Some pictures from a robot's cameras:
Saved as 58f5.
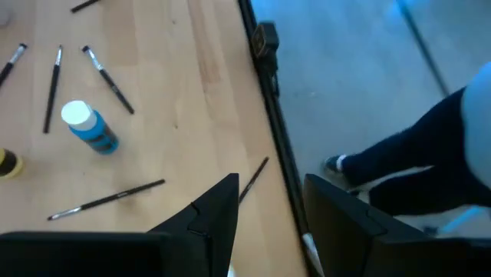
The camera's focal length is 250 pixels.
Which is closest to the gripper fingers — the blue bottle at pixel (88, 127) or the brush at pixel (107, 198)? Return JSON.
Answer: {"estimate": "blue bottle"}
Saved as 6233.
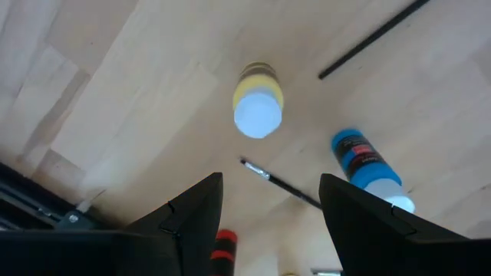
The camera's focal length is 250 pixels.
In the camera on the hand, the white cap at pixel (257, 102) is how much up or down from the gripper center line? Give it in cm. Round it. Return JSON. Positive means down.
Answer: {"down_cm": -3}
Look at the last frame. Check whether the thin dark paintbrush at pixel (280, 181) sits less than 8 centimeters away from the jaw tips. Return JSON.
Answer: {"estimate": false}
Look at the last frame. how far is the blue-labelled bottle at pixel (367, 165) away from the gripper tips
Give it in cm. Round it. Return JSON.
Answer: {"estimate_cm": 11}
